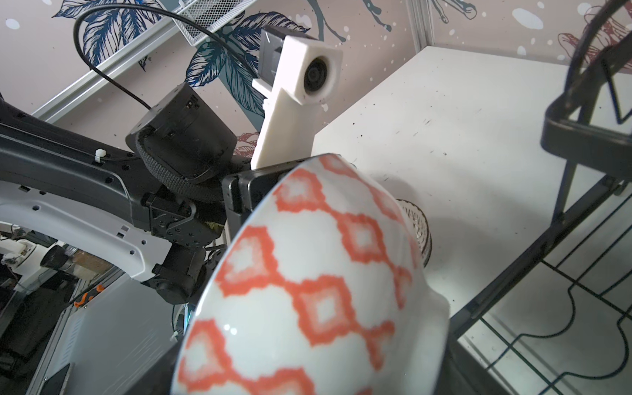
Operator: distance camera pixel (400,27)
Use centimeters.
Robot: Depth: 69.2 cm.
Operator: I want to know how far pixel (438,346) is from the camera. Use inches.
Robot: Roughly 3.0 in.
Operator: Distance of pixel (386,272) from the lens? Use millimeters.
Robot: Around 70 mm.
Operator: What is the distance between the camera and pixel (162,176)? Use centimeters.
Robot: Maybe 20.6 cm.
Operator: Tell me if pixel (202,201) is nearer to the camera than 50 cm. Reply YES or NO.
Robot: YES
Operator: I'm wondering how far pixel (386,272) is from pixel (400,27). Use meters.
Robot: ~0.811 m
